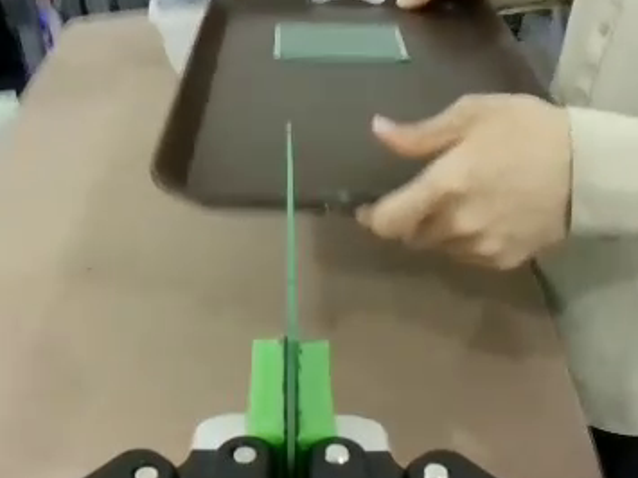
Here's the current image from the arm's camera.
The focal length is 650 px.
Camera-to-point at (62,347) range?
[A] 37.6in
[B] 20.3in
B
Need to know how much deeper the point at (58,184) is than the point at (441,265).
[A] 4.2in
[B] 2.2in
A
Need to know the nearer one: the point at (347,365) or the point at (83,128).
[A] the point at (347,365)
[B] the point at (83,128)
A
What is the distance between the camera and the point at (425,146)?
[A] 3.4in
[B] 1.7in
[C] 6.8in
[D] 13.9in
D
Depth estimate for the point at (455,250), please.
[A] 20.8in
[B] 14.0in
B
Estimate the distance that separates the point at (83,128) and the point at (62,347).
[A] 38.1in
[B] 23.0in
[C] 13.9in
C
